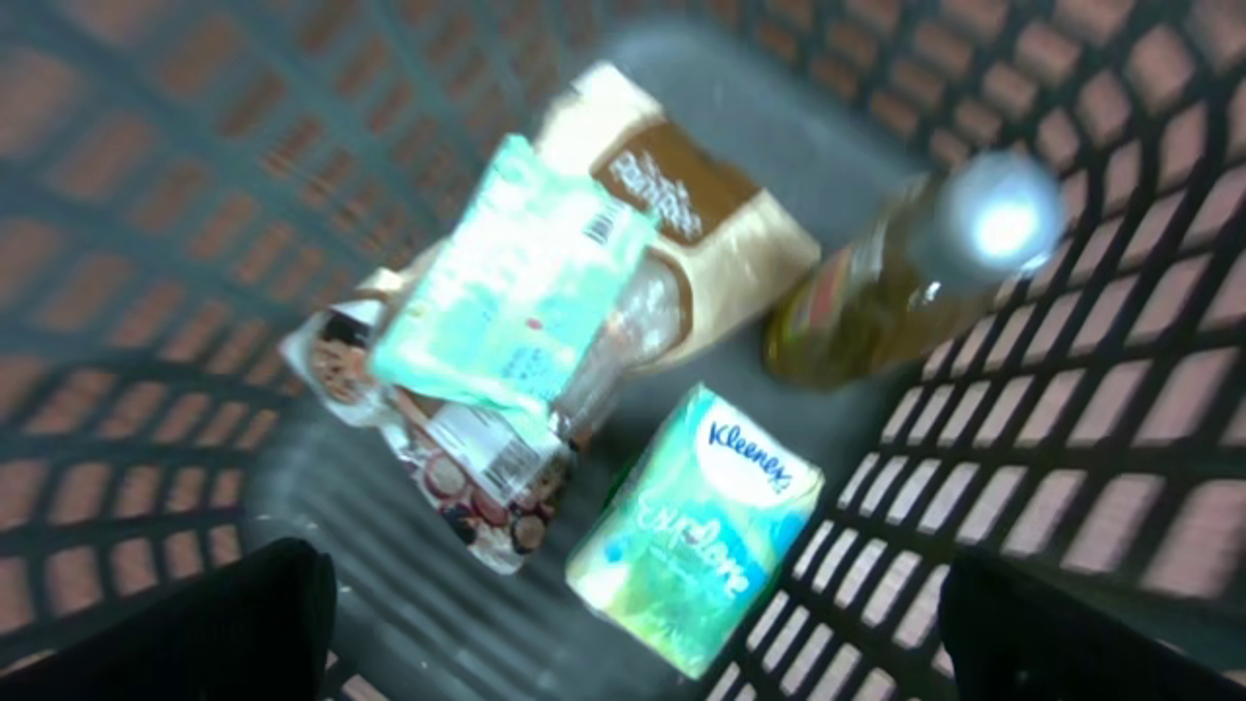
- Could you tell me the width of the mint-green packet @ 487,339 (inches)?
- 2.9 in
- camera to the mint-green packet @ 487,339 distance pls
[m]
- 0.258 m
